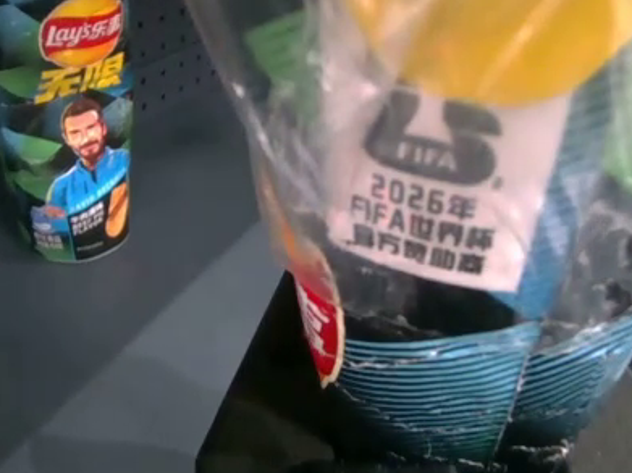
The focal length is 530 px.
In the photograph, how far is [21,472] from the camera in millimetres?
259

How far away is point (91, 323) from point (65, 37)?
0.526 ft

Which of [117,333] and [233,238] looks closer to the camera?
[117,333]

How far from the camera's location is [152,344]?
1.072ft

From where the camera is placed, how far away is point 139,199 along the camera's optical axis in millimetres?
426

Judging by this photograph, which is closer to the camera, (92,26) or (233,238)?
(92,26)

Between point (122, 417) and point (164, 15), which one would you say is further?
point (164, 15)

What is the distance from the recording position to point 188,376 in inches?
12.38

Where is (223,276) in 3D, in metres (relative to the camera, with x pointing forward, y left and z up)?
(0.383, 0.064, -0.029)

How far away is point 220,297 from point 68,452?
0.129 meters

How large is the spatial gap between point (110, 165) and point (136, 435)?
6.48 inches

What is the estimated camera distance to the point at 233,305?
0.363 meters

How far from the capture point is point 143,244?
1.279ft

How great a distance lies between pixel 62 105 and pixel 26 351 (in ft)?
0.448

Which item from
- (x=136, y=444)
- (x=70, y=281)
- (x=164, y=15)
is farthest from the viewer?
(x=164, y=15)

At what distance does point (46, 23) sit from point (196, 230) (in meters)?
0.181

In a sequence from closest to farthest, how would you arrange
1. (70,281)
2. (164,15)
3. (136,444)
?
(136,444) < (70,281) < (164,15)

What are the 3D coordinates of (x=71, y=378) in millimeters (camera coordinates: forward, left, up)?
(300, 131, -77)

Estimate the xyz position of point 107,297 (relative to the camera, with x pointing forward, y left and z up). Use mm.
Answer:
(347, 130, -39)

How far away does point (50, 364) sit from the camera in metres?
0.305

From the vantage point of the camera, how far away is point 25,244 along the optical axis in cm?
36.7

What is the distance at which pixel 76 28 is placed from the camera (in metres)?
0.276

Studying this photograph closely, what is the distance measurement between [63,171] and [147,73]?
18.9cm
